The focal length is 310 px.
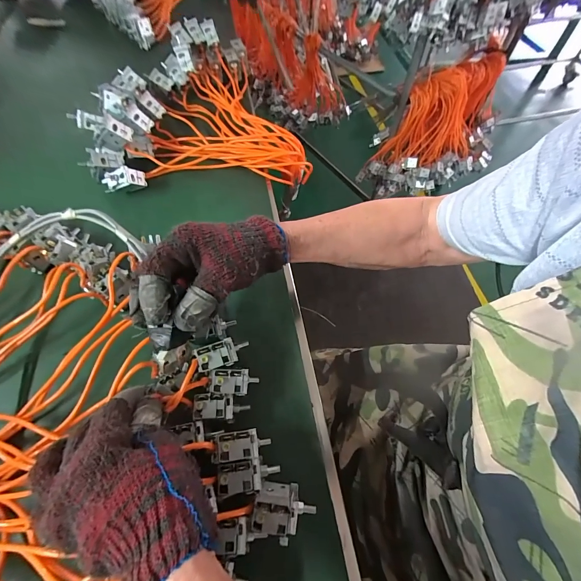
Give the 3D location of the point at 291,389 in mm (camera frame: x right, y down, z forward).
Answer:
(1, 111, 351)

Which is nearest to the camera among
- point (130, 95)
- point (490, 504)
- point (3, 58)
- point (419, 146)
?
point (490, 504)

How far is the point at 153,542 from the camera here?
0.191 metres

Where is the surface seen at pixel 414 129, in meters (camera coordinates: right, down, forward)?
(0.408, -0.529, 1.024)

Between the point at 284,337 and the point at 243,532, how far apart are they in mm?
191

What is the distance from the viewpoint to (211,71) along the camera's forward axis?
63.0 cm

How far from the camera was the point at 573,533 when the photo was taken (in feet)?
0.543

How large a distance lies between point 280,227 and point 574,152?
0.750 feet

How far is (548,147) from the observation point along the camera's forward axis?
222mm

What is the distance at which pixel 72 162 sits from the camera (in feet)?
1.731

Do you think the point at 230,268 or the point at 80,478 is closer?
the point at 80,478

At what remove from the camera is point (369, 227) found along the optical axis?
348 millimetres

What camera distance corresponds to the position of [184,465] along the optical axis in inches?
9.21

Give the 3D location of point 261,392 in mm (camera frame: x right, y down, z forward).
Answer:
(-32, 113, 344)

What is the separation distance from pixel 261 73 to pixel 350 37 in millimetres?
912

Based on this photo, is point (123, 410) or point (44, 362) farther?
point (44, 362)

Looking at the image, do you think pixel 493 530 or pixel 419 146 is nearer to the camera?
pixel 493 530

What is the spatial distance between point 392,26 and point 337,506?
1030mm

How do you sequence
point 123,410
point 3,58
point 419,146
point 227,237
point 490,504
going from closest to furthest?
point 490,504 → point 123,410 → point 227,237 → point 3,58 → point 419,146

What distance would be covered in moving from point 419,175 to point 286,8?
1.240 meters

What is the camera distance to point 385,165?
1.111 metres

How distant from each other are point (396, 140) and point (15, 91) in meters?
1.041

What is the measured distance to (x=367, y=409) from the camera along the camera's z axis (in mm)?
384
